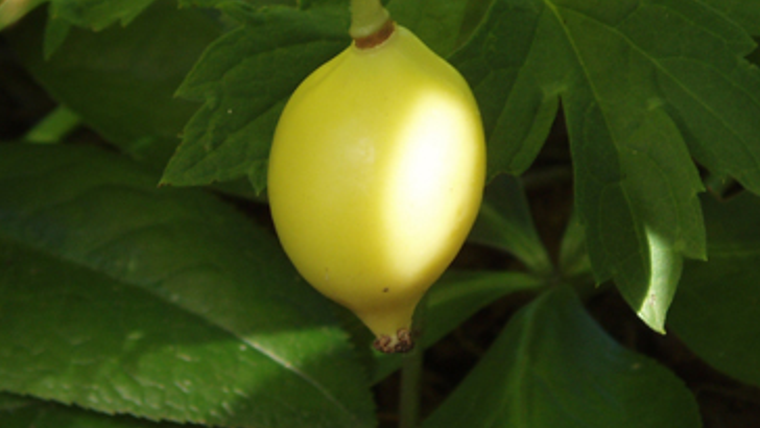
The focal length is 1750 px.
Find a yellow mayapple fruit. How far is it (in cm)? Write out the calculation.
Pixel: (378, 178)
Edge pixels: (378, 345), (391, 24)
Size in the image = √((391 - 378)² + (345 - 24)²) = 321 px
True size ≈ 4.3 cm
Distance from the camera = focal length · true size / size in the image = 1750 · 4.3 / 321 = 23.4 cm
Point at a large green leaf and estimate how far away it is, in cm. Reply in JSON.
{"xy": [571, 40], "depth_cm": 28.1}
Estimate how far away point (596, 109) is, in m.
0.278
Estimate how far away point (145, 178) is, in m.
0.370
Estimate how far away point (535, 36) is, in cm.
28.2
